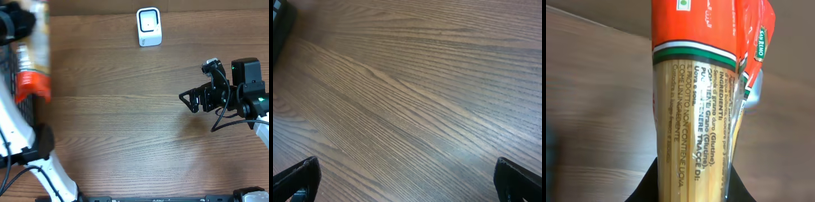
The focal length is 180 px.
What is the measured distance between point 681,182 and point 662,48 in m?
0.04

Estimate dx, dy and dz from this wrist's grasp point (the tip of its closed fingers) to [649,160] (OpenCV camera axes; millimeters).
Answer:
(-81, 119, 372)

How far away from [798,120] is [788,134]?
7.8 cm

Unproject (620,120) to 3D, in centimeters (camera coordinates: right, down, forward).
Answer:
(-15.3, 5.1, 47.2)

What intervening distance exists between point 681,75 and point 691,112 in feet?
0.04

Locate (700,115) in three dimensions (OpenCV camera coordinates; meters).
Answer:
(0.006, 0.005, 0.056)

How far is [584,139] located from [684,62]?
456 millimetres

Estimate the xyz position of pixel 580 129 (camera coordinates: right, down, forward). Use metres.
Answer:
(-0.240, 0.068, 0.440)

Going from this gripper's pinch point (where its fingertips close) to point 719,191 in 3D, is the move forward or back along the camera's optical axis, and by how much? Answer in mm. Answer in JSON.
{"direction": "back", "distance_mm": 37}

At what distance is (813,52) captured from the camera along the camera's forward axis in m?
0.56

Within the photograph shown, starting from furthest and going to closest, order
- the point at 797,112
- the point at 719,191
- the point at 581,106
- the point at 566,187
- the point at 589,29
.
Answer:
1. the point at 797,112
2. the point at 589,29
3. the point at 581,106
4. the point at 566,187
5. the point at 719,191

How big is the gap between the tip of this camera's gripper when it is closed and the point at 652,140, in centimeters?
40.1

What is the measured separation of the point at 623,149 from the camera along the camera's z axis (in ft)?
1.50

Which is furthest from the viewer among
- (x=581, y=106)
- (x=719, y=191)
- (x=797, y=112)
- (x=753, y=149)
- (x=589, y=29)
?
(x=797, y=112)

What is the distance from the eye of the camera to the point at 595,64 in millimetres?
490

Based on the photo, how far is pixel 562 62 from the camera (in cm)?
46.8

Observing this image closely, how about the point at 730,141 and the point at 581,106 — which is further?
the point at 581,106

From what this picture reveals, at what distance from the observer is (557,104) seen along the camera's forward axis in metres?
0.44

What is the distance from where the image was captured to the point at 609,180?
431 mm

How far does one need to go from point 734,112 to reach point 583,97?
0.47 metres

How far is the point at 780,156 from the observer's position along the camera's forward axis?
23.10 inches

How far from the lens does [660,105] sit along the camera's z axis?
0.195 ft

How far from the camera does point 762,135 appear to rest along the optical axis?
0.59 meters

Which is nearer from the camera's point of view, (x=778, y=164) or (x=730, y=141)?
(x=730, y=141)

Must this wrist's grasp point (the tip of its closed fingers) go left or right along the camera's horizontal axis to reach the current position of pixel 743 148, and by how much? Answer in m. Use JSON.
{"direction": "right", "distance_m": 0.195}

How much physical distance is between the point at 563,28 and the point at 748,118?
0.60 metres
